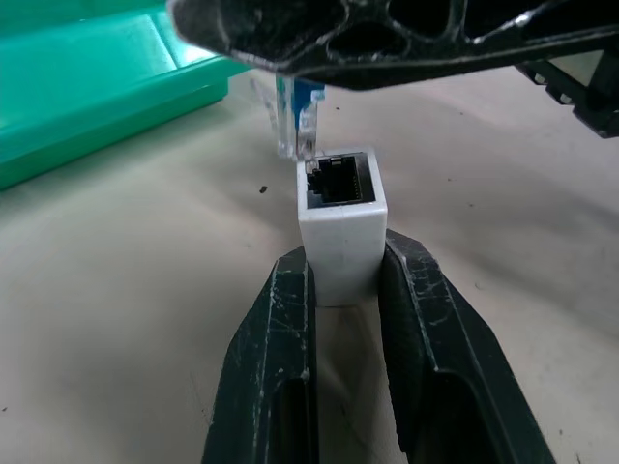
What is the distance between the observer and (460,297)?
70 millimetres

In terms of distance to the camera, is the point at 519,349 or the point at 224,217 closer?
the point at 519,349

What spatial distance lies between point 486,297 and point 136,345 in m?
0.088

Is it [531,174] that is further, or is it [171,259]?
[531,174]

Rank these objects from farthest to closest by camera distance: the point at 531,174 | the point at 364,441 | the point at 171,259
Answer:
the point at 531,174 → the point at 171,259 → the point at 364,441

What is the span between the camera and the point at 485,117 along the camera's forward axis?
165 millimetres

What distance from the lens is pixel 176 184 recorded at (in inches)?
5.01

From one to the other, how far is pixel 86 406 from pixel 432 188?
114 millimetres

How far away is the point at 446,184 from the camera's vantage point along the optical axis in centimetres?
13.1

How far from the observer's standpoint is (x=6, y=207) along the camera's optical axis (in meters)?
0.115

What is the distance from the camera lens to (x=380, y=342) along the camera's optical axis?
0.292 feet

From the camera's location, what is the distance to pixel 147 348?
0.088 meters

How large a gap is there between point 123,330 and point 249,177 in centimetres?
6.3

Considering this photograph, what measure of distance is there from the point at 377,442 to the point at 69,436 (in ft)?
0.202

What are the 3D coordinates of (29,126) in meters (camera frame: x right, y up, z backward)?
(-0.078, 0.030, -0.105)

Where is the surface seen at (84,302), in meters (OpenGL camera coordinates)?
(-0.057, -0.017, -0.095)

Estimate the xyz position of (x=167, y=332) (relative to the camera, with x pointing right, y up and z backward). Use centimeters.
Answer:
(-3.4, -2.4, -9.0)

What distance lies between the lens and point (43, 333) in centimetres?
8.9

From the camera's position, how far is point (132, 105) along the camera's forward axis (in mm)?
123

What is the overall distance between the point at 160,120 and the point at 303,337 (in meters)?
0.116

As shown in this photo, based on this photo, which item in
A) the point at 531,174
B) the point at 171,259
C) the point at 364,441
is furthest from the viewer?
the point at 531,174

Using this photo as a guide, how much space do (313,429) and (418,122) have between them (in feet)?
0.436
